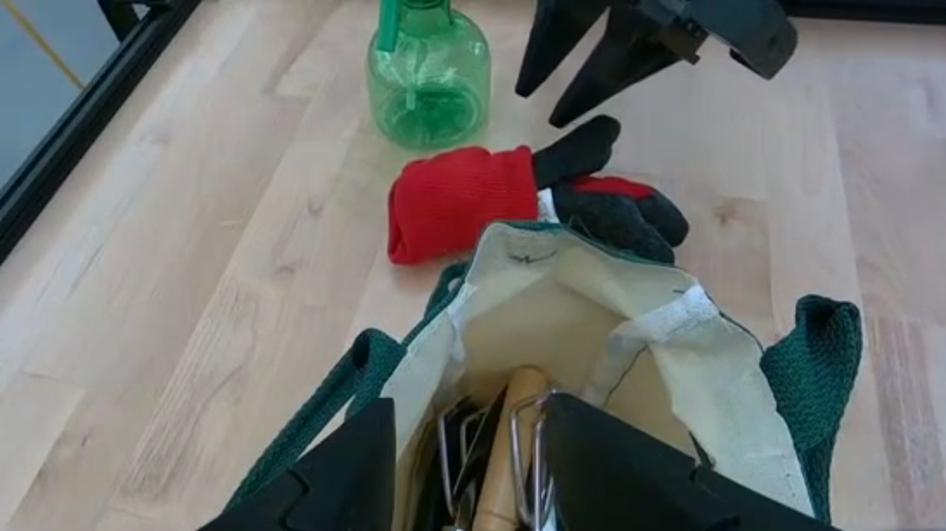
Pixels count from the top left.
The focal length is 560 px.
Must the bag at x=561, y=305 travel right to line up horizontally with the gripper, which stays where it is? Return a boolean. False
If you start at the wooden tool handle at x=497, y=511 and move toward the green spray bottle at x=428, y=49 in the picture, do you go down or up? up
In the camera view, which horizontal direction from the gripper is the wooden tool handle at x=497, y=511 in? right
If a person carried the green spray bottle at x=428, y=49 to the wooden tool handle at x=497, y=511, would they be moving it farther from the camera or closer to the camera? closer
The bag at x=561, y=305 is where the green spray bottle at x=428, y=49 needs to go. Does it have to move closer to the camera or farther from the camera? closer
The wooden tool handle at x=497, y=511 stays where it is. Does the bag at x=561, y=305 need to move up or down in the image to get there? down
